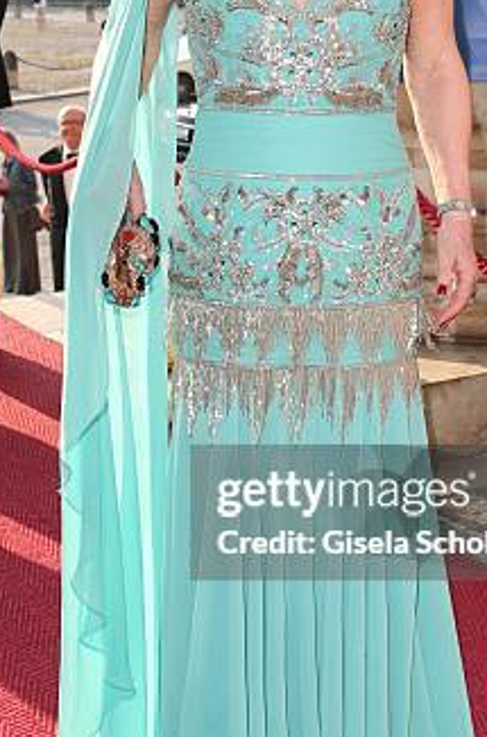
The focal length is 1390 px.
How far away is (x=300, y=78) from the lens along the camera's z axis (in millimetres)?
2165

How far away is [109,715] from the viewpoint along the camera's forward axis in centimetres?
254

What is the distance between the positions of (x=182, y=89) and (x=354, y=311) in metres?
8.66

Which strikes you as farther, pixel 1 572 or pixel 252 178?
pixel 1 572

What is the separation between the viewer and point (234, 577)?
229 cm

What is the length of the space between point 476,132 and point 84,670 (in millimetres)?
2872

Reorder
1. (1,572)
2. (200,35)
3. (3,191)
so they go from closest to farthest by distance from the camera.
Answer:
(200,35)
(1,572)
(3,191)

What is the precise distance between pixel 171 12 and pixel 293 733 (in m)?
1.22

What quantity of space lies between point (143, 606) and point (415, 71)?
3.47 feet

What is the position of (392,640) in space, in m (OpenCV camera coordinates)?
(0.25, 0.46, 2.38)

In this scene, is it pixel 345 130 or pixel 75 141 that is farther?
pixel 75 141

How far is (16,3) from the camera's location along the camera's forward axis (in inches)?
2199

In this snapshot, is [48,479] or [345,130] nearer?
[345,130]

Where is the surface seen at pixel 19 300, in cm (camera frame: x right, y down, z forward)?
(-107, -33, 665)

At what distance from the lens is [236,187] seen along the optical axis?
222 cm

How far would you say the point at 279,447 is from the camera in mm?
2311

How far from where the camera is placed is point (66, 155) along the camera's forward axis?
7.96 metres

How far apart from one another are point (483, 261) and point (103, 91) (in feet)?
5.54

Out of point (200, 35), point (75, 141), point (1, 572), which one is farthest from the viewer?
point (75, 141)

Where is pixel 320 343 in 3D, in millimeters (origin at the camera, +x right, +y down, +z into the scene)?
(127, -41, 2278)

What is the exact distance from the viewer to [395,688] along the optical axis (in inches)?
93.8

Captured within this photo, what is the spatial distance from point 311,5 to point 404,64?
30cm

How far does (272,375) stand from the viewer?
2282 millimetres
